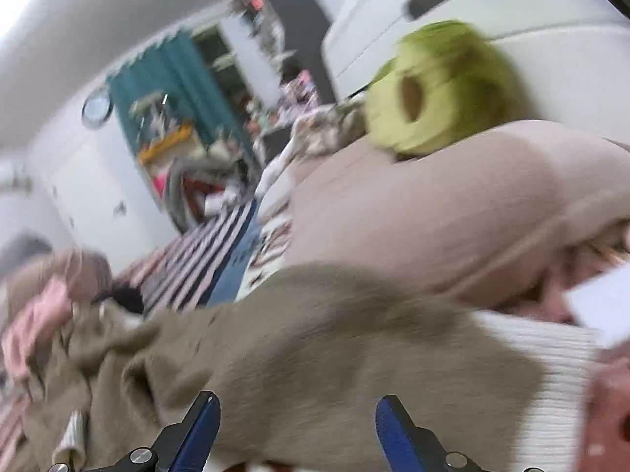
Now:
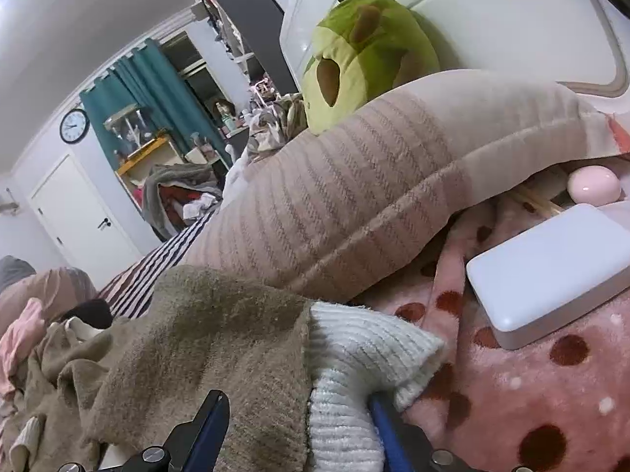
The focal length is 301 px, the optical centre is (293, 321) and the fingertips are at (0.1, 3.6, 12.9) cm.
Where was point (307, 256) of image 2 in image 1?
[464, 271]
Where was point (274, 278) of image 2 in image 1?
[430, 287]
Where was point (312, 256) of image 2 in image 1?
[467, 271]
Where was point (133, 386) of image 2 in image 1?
[263, 386]
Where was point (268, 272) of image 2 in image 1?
[424, 280]
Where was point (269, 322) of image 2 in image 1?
[431, 328]
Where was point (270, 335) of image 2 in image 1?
[433, 340]
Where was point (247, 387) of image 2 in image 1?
[421, 392]
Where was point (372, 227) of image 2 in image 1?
[512, 254]
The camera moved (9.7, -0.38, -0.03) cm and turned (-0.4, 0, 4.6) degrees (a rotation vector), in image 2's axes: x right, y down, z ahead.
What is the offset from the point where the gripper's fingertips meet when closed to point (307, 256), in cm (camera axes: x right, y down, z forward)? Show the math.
In image 1: (464, 271)
Lens distortion: too large to triangulate
Depth ≈ 17.3 cm
Right of the camera = (x - centre x) * depth / focal length = (307 - 293) * 17.3 / 301 = 0.8 cm
Down from the camera = (y - centre y) * depth / focal length = (256 - 321) * 17.3 / 301 = -3.7 cm
Offset = (right, down, depth) - fingertips = (0.8, -3.7, 17.3) - (0.1, 3.6, 12.9) = (0.7, -7.3, 4.4) cm
Between the fingers? no
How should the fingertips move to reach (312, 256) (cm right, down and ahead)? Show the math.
In image 1: (467, 271)
Lens distortion: too large to triangulate
Depth ≈ 17.2 cm
Right of the camera = (x - centre x) * depth / focal length = (312 - 293) * 17.2 / 301 = 1.1 cm
Down from the camera = (y - centre y) * depth / focal length = (256 - 321) * 17.2 / 301 = -3.7 cm
Offset = (right, down, depth) - fingertips = (1.1, -3.7, 17.2) - (0.1, 3.6, 12.9) = (1.0, -7.3, 4.3) cm
Between the fingers? no
